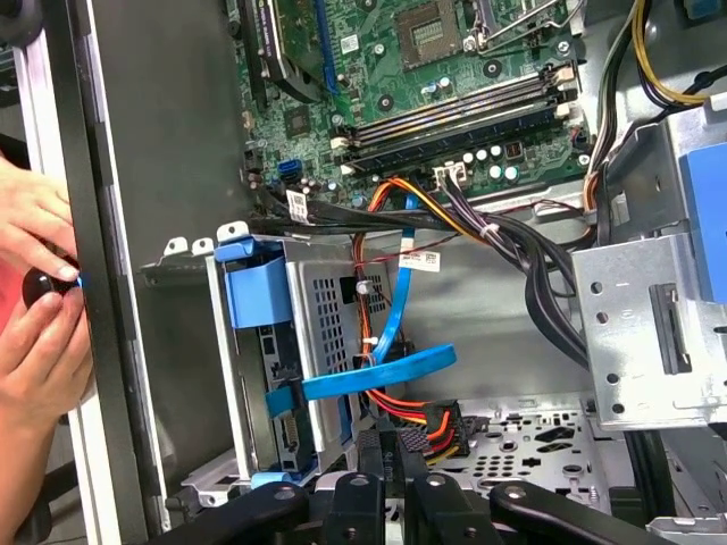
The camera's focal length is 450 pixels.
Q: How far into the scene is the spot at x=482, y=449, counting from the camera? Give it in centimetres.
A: 25.7 cm
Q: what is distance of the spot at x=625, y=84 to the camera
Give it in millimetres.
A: 273 mm
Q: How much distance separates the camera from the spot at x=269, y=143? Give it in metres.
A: 0.360 m
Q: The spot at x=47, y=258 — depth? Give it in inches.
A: 16.0 in
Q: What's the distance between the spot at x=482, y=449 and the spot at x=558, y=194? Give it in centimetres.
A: 16.7 cm
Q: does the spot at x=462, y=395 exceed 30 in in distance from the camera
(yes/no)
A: no
